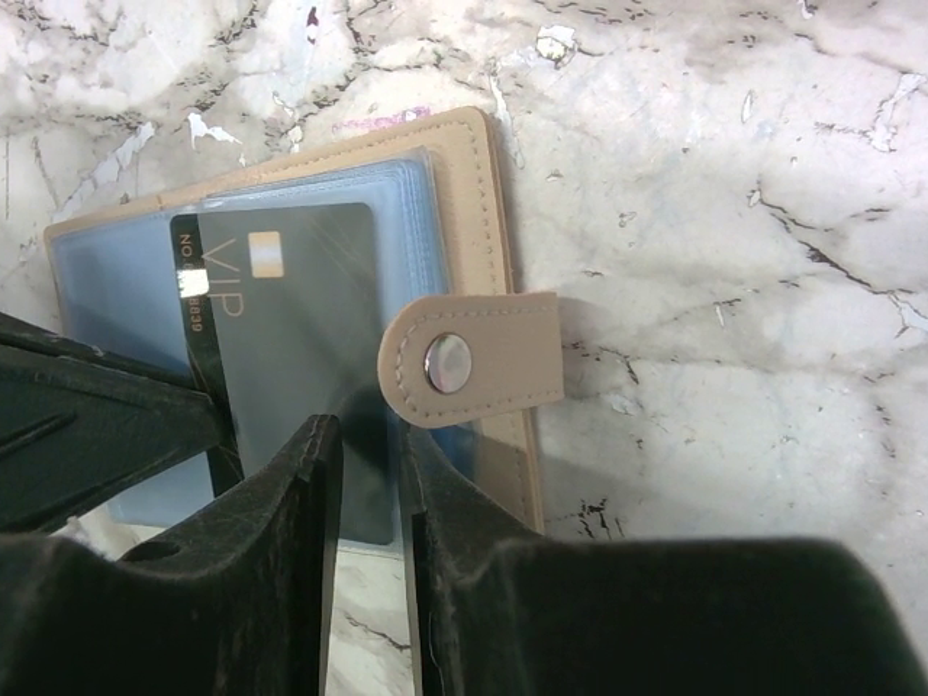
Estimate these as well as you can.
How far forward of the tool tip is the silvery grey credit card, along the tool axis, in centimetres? 3.3 centimetres.
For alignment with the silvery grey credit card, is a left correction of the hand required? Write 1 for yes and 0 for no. 1
